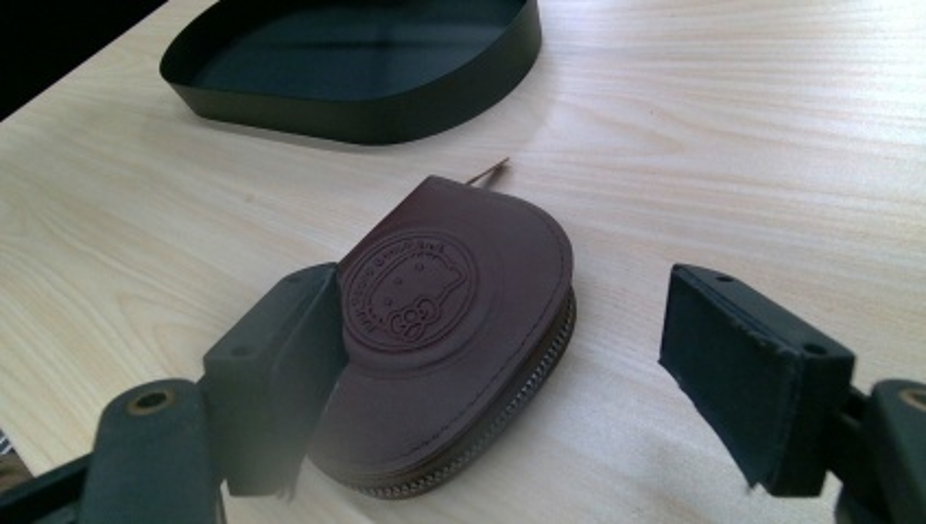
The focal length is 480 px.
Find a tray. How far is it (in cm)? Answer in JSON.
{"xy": [361, 70], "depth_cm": 30.8}
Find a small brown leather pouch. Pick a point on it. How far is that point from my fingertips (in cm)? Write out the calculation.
Where the fingertips would meet: pixel (499, 289), depth ≈ 11.2 cm
Small brown leather pouch: pixel (457, 300), depth ≈ 15.1 cm
Ahead = object depth − fingertip depth = 15.1 − 11.2 = 3.9 cm
Right of the fingertips ≈ -1.0 cm
Down from the fingertips ≈ 0.6 cm
Straight-line distance = √(ahead² + right² + down²) = √(3.9² + (-1.0)² + 0.6²) = 4.1 cm
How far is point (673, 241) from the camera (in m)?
0.173
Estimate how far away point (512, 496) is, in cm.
13.8
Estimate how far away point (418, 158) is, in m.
0.242
